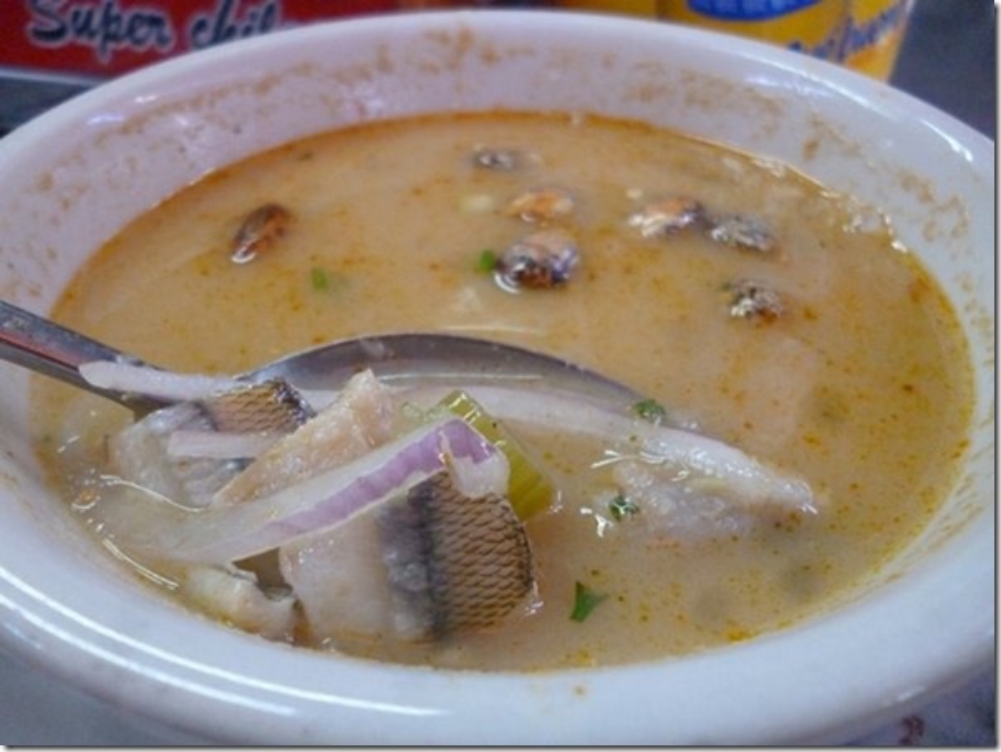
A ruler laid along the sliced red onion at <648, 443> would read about 61 millimeters.
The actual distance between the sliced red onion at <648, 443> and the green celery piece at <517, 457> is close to 25 millimeters.
